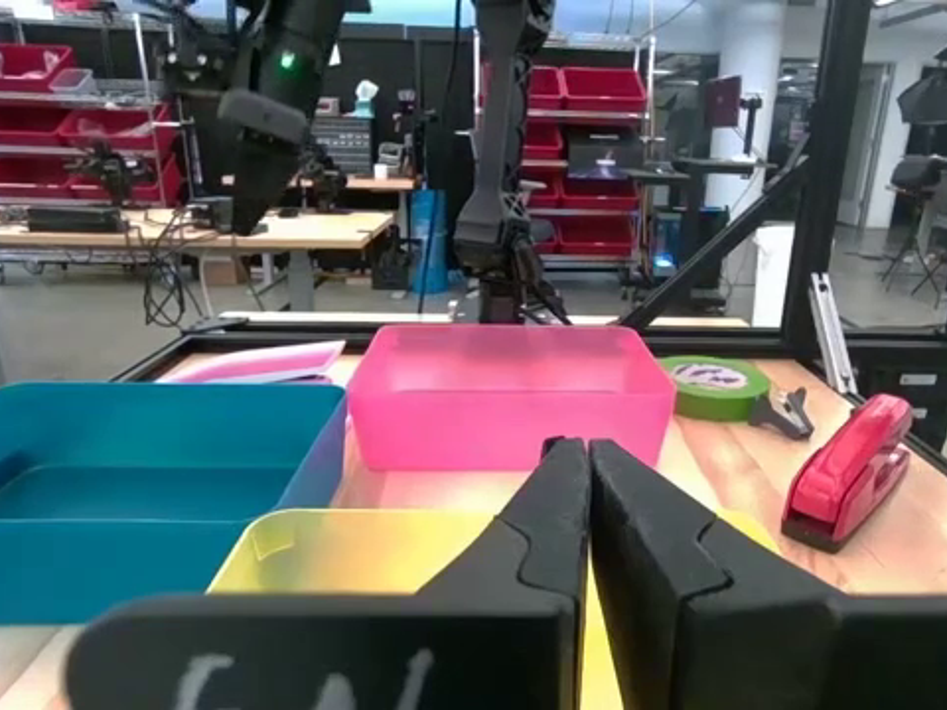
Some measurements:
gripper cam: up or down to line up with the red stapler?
down
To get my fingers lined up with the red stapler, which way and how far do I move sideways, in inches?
right 7.9 inches
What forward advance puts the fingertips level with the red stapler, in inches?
10.7 inches
